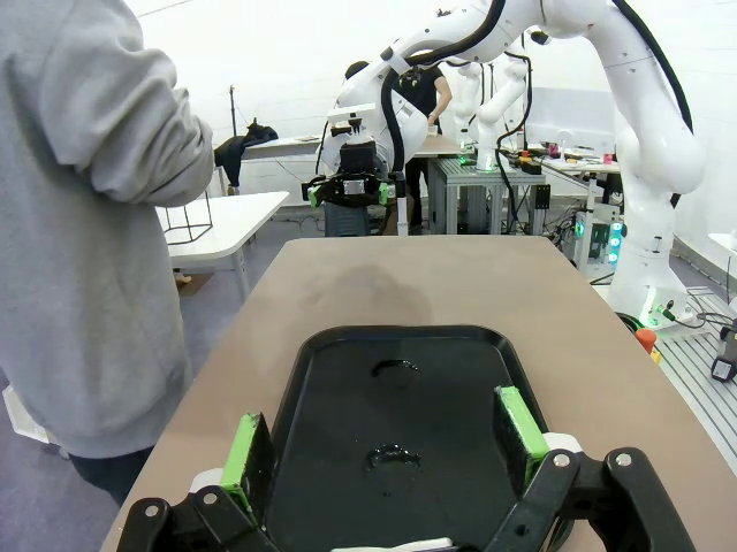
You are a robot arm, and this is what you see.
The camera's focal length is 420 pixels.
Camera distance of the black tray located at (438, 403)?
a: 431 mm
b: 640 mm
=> a
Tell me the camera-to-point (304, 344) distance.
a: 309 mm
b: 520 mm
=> b
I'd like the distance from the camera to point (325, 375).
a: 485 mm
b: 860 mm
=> a
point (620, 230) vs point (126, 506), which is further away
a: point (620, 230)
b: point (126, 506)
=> a
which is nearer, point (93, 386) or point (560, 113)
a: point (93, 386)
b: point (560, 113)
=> a
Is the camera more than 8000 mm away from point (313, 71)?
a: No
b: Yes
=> a
